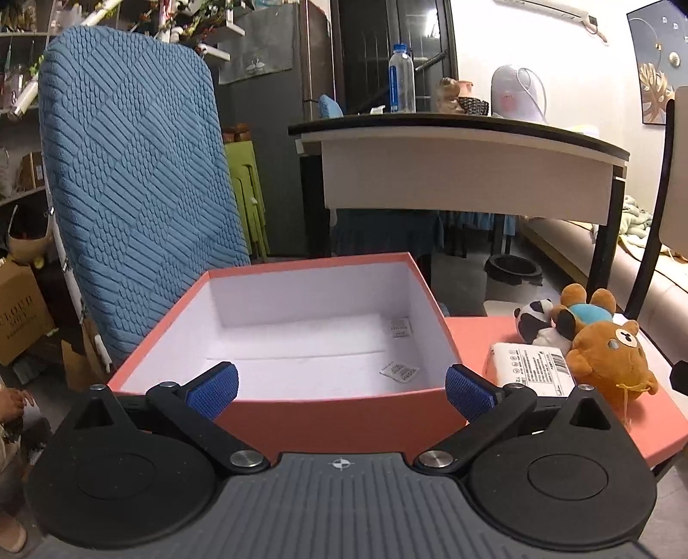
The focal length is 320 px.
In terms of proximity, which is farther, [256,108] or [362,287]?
[256,108]

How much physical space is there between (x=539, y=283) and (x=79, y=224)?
4.103 feet

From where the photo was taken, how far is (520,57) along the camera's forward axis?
1636 mm

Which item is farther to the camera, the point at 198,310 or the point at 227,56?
the point at 227,56

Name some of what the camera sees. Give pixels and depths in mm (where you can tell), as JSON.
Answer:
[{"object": "water bottle", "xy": [402, 80]}, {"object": "brown bear plush", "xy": [611, 357], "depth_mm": 242}, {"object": "dark-topped table", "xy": [465, 159], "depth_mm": 554}, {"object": "panda plush", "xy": [535, 320], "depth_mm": 356}, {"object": "open coral box", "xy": [327, 413], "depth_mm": 224}, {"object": "coral lid", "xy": [469, 340], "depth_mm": 403}]

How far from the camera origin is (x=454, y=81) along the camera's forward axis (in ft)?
1.805

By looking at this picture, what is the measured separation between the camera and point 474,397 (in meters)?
0.107

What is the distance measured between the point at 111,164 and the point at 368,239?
41.90 inches

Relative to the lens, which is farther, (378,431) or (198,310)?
(198,310)

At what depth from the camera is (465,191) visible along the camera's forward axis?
0.589 m

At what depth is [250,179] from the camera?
168.7cm

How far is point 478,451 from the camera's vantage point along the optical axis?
0.063 meters

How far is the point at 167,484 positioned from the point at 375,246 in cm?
125.9

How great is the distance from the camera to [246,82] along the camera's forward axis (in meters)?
1.617

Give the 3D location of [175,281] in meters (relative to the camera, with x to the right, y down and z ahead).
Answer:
(-0.227, -0.010, 0.403)

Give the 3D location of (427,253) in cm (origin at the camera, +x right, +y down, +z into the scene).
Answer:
(34.9, -14.0, 125.6)

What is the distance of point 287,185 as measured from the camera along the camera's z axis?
6.031ft

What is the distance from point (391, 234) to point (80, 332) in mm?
1164
